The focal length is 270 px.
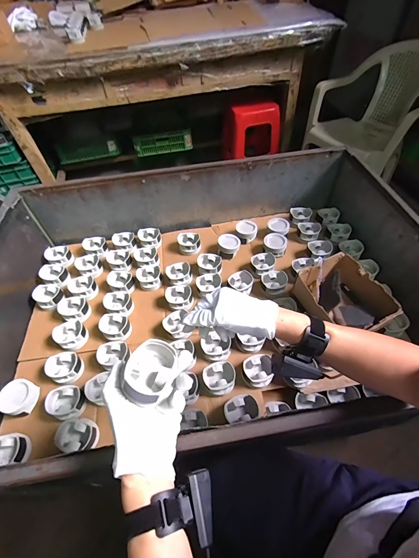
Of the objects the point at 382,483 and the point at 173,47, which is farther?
the point at 173,47

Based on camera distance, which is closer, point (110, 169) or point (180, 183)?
point (180, 183)

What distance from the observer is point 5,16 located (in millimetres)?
1335

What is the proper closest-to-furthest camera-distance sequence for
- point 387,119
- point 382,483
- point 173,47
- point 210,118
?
point 382,483
point 173,47
point 387,119
point 210,118

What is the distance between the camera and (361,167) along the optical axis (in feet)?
2.845

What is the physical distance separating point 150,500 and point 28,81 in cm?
158.5

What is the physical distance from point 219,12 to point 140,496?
1961mm

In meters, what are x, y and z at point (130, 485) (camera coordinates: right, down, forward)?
(-0.086, 0.226, 0.300)

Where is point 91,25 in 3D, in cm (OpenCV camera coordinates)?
(-59.0, -126.3, 136.5)

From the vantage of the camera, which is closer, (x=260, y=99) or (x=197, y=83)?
(x=197, y=83)

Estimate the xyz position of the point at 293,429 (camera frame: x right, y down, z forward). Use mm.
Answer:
(126, 226, 411)

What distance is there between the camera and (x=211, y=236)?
0.981 m

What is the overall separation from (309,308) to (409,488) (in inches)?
14.41

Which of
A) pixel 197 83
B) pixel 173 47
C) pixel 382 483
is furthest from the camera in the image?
pixel 197 83

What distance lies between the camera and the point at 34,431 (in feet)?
2.114

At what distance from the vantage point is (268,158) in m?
0.877

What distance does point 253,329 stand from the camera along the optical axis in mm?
384

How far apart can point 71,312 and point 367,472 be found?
0.765 m

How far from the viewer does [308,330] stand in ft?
1.250

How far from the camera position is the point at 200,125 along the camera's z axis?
208.7cm

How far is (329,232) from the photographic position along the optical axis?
3.016 ft

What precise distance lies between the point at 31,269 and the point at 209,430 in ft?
5.325

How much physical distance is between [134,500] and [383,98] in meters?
1.970
